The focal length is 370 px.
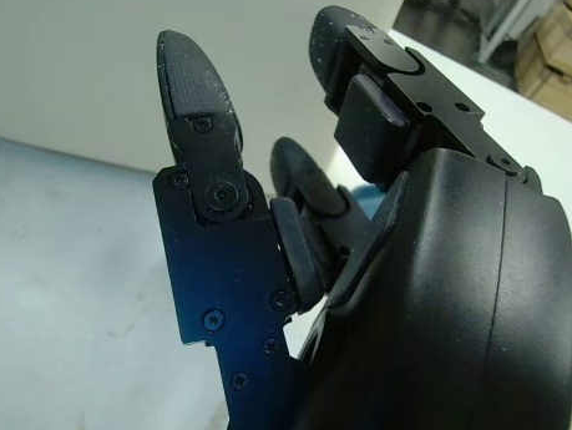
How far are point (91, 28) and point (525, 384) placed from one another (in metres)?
0.210

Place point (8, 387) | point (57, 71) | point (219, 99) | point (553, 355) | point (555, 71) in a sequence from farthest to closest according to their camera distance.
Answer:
1. point (555, 71)
2. point (57, 71)
3. point (8, 387)
4. point (219, 99)
5. point (553, 355)

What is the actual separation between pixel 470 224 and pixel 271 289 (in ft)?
0.127

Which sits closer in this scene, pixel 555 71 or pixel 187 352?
pixel 187 352

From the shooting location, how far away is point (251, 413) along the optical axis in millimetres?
68

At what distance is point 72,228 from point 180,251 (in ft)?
0.556

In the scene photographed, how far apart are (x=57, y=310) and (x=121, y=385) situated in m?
0.049

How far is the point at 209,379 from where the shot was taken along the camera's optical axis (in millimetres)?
177

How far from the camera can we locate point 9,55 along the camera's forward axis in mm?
192

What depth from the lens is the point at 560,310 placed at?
5.7 cm

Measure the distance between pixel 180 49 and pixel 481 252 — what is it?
0.262ft

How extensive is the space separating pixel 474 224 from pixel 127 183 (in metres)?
0.225

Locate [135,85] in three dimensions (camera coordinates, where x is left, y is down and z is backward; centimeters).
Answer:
(7.7, -6.6, -20.2)

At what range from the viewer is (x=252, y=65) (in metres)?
0.191

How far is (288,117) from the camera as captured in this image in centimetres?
21.0

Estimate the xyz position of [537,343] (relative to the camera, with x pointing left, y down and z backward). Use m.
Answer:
(-0.038, 0.019, -0.053)

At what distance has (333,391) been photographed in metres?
0.056

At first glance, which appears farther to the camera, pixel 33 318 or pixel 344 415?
pixel 33 318

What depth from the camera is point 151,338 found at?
0.184 m

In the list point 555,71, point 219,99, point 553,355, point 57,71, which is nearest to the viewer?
point 553,355

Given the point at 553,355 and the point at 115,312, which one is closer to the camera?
the point at 553,355

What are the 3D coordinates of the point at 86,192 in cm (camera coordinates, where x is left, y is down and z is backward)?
(11.8, -1.3, -23.2)

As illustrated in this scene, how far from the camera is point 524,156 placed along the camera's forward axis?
0.416 meters
